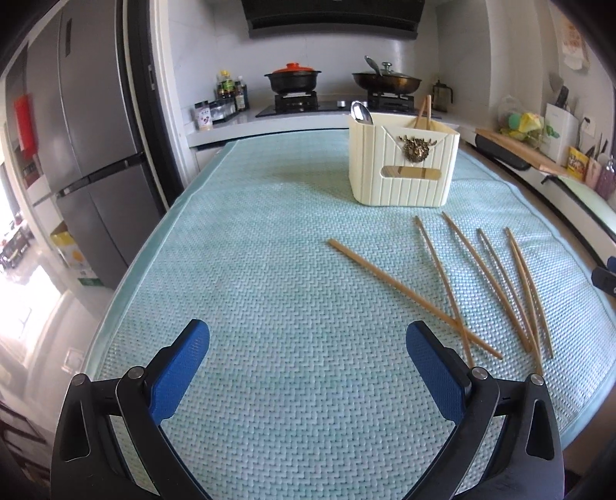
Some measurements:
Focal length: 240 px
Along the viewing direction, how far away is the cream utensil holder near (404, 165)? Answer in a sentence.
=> I'd say 30.2 centimeters.
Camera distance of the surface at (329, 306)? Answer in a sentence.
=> The depth is 22.3 centimeters.
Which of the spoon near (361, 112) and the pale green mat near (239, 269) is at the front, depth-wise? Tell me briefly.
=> Should be the pale green mat.
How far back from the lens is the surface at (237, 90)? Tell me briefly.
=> Maybe 98.6 centimeters.
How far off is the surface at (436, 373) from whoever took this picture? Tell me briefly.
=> Close to 7.6 centimeters.
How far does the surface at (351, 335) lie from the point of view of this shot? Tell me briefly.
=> 19.7 centimeters.
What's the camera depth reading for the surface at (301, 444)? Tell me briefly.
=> Looks like 12.9 centimeters.
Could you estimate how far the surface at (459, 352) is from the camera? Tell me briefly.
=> Depth: 16.4 centimeters.
